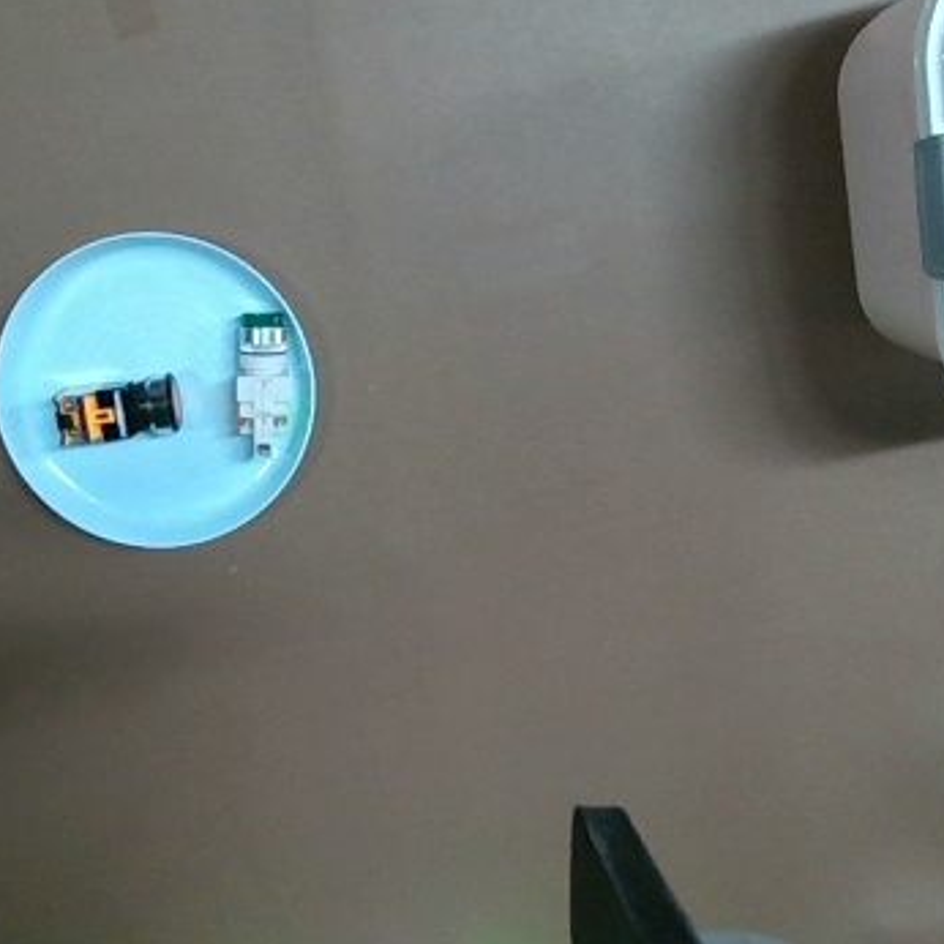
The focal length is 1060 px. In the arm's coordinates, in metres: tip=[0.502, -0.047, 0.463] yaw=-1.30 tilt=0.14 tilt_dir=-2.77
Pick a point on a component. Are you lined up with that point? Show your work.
Component: pixel (260, 388)
Spot straight below the gripper: (304, 361)
Gap right in the picture ≈ -0.024 m
Gap up in the picture ≈ -0.012 m
Picture right, in the arm's axes = (cos(yaw), sin(yaw)) = (cos(-1.30), sin(-1.30)) = (0.267, -0.964)
Picture up, in the arm's axes = (-sin(yaw), cos(yaw)) = (0.964, 0.267)
Move = gap right * picture right + gap up * picture up = -0.024 * (0.267, -0.964) + (-0.012) * (0.964, 0.267) = (-0.018, 0.020) m
Target = tip + move = (0.502, -0.047) + (-0.018, 0.020) = (0.484, -0.027) m
Length of the move = sqrt((-0.018)^2 + 0.020^2) = 0.027 m
Lined up (within 0.02 m)? 0.027 >= 0.02, so no
